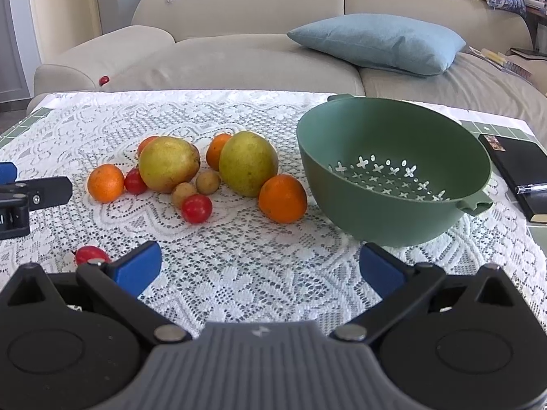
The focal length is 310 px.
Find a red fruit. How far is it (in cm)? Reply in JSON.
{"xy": [196, 207], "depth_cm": 29.6}
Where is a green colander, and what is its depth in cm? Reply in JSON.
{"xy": [394, 172], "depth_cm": 35.9}
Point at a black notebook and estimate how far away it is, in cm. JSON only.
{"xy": [521, 163], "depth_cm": 34.7}
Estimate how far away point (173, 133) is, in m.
0.477
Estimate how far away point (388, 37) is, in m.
0.669
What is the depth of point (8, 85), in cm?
185.1
